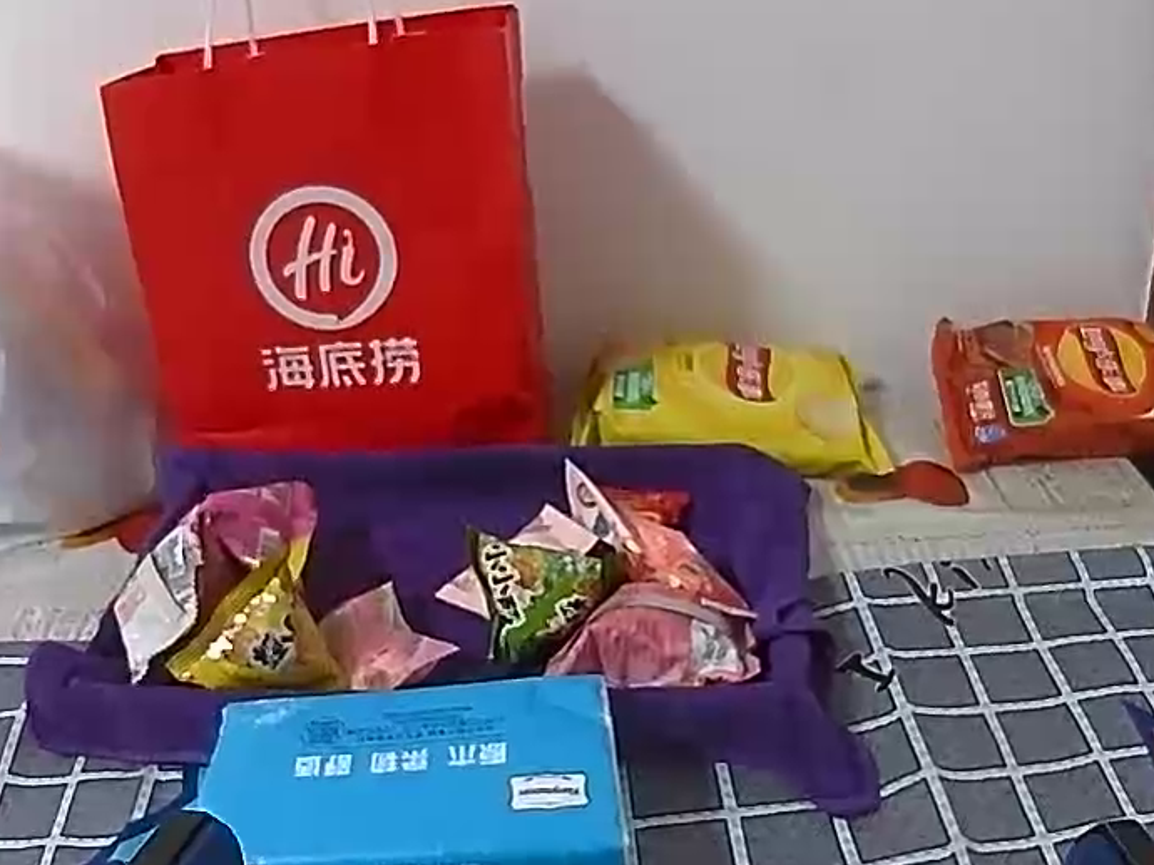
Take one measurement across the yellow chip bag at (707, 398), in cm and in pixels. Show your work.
Actual span: about 17.0 cm
Edges: (589, 384), (866, 419)
Apparent span = sqrt((866 - 589)^2 + (419 - 384)^2) = 279 px
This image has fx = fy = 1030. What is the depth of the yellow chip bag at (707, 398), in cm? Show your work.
Distance from the camera = focal length * actual span / apparent span = 1030 * 17.0 / 279 = 62.8 cm
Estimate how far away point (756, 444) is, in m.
0.603
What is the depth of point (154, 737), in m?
0.414
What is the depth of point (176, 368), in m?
0.559
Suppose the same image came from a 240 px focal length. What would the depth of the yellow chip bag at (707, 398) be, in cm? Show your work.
Distance from the camera = focal length * actual span / apparent span = 240 * 17.0 / 279 = 14.6 cm
